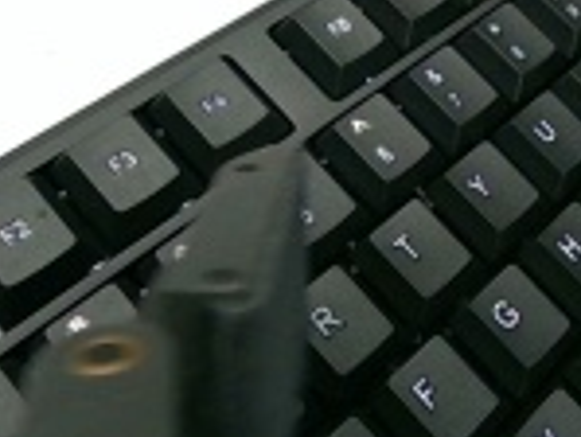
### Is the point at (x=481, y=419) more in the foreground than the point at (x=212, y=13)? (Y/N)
Y.

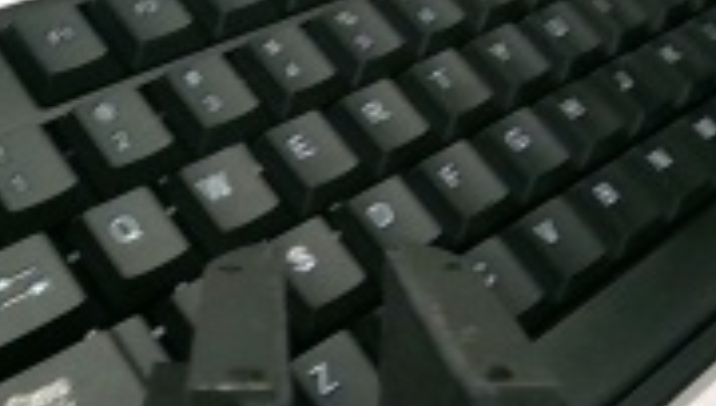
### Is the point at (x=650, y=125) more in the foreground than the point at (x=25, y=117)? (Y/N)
N.

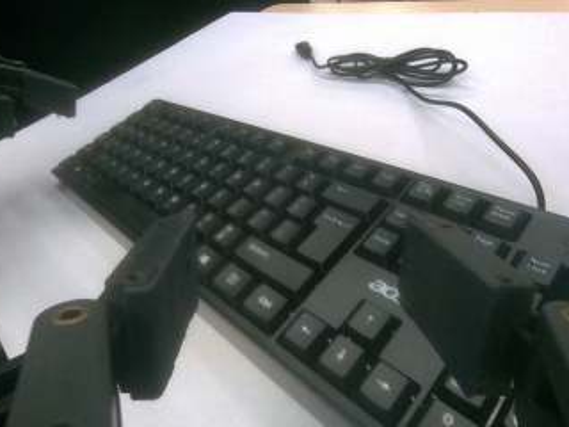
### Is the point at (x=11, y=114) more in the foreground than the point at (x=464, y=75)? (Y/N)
Y.

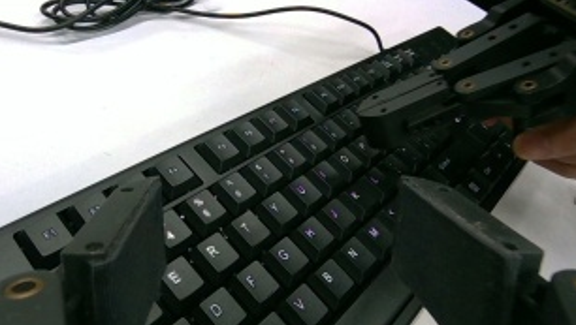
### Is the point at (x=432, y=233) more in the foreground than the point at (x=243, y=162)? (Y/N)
Y.

